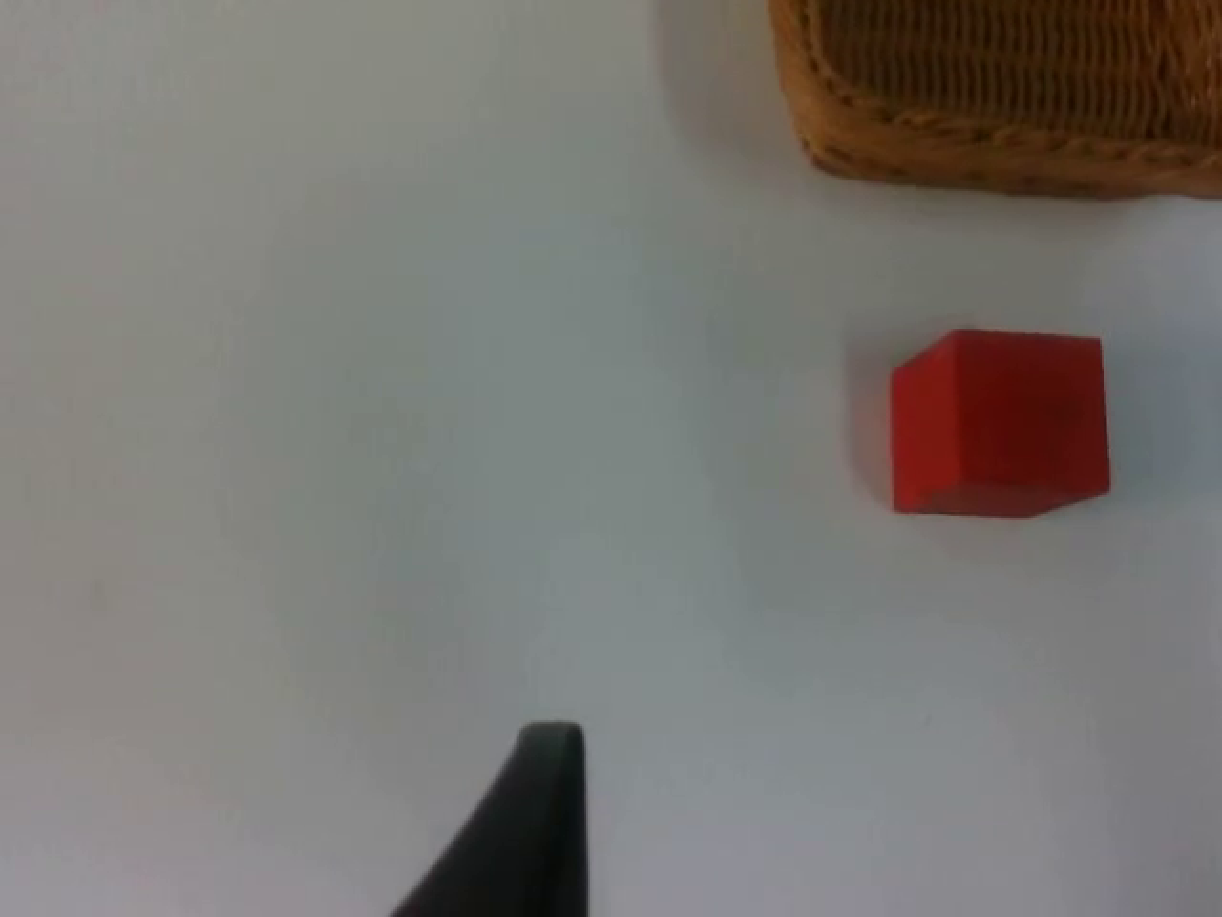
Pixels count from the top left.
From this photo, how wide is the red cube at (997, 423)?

7cm.

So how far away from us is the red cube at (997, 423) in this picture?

35cm.

